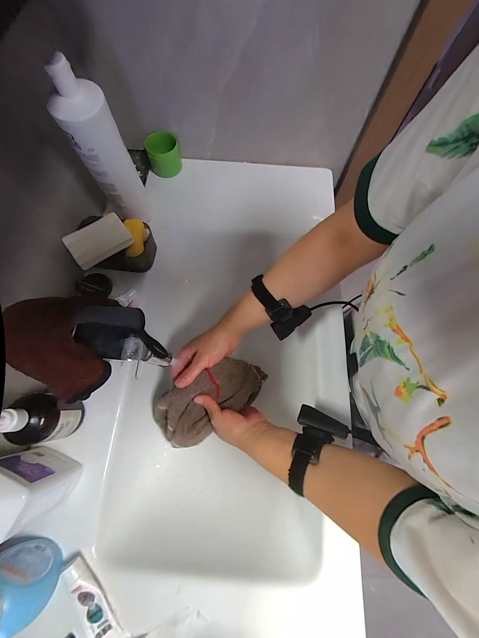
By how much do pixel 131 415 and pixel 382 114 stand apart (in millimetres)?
746

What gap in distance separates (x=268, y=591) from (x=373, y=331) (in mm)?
408

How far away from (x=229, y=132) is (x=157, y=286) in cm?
39.6

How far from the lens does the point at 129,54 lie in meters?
0.510

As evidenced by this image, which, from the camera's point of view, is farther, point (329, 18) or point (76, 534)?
point (329, 18)

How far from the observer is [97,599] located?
0.335 meters

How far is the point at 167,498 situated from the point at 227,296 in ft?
1.418

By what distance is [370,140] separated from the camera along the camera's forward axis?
513 mm

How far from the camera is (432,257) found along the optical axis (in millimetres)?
183

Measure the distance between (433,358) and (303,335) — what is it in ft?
1.057

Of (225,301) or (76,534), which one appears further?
(225,301)

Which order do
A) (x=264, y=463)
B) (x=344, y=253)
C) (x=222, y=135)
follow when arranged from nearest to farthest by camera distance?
1. (x=344, y=253)
2. (x=264, y=463)
3. (x=222, y=135)

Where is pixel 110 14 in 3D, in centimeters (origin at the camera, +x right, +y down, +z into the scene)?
(-22.6, -53.3, 43.4)

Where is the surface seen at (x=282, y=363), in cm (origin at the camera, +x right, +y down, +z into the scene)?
(8.9, 9.2, 51.6)

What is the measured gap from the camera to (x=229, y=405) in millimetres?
432

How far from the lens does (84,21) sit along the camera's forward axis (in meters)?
0.464

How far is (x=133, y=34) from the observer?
0.457 metres

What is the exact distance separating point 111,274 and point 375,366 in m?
0.503

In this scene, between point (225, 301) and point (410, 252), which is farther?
point (225, 301)

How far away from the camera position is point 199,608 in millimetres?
346

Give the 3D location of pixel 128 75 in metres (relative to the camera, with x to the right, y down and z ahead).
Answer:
(-0.259, -0.567, 0.578)

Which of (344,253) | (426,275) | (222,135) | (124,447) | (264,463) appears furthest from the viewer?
(222,135)

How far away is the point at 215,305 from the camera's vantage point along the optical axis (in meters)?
0.625
